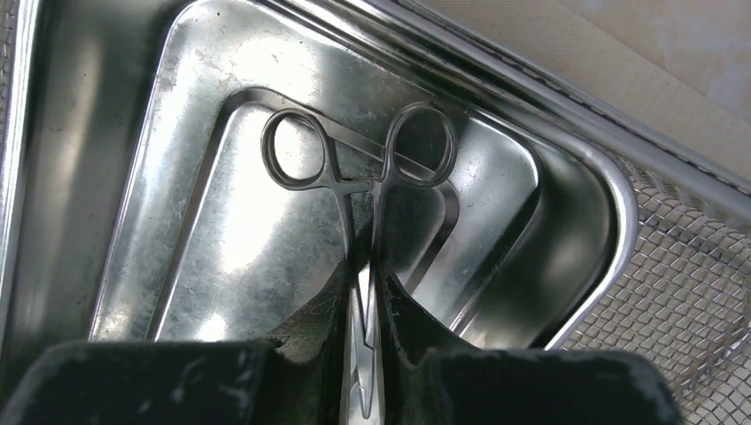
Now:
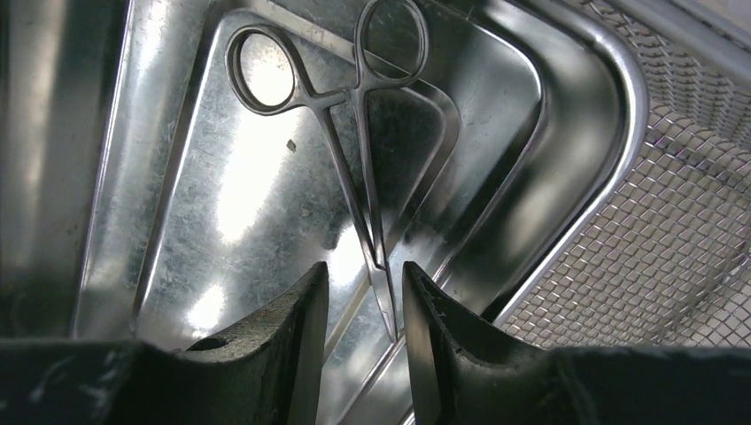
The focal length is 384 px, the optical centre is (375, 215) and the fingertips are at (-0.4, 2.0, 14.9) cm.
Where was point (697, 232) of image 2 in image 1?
[693, 306]
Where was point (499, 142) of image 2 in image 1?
[498, 223]
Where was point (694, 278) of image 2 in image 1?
[694, 351]
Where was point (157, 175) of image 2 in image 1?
[166, 248]
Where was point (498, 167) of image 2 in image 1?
[497, 246]
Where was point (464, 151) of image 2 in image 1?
[464, 231]
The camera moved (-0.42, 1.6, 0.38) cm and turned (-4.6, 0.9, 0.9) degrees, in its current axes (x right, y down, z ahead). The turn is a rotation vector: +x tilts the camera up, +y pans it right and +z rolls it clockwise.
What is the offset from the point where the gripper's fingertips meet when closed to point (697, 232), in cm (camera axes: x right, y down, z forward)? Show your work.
Same point in image 1: (693, 306)
Lens distortion: small
With the camera's turn undone = (693, 306) rotated by (4.6, -0.9, -0.9) degrees = (679, 268)
Shift in y = 268 − 232 = 36 px
Pixels from centre = 268 − 215 = 53 px
Depth = (focal length × move down − pixels from centre × move ahead) / shift = (384 × 1.6 − 53 × 0.38) / 36 = (614.4 − 20.14) / 36 = 594.26 / 36 = 16.5 cm
Right of the camera ≈ 14.0 cm
Down from the camera ≈ 0.8 cm
Offset = (right, down, depth) − fingertips = (14.0, 0.8, 16.5) − (-0.4, 2.0, 14.9) = (14.4, -1.2, 1.6) cm
Between the fingers? no
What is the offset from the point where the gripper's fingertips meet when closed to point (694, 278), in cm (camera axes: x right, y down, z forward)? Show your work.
Same point in image 1: (694, 351)
Lens distortion: small
With the camera's turn undone = (694, 351) rotated by (4.6, -0.9, -0.9) degrees = (678, 311)
Shift in y = 311 − 278 = 33 px
Pixels from centre = 311 − 215 = 96 px
Depth = (focal length × move down − pixels from centre × move ahead) / shift = (384 × 1.6 − 96 × 0.38) / 33 = (614.4 − 36.48) / 33 = 577.92 / 33 = 17.5 cm
Right of the camera ≈ 14.8 cm
Down from the camera ≈ 2.9 cm
Offset = (right, down, depth) − fingertips = (14.8, 2.9, 17.5) − (-0.4, 2.0, 14.9) = (15.2, 0.9, 2.6) cm
Between the fingers? no
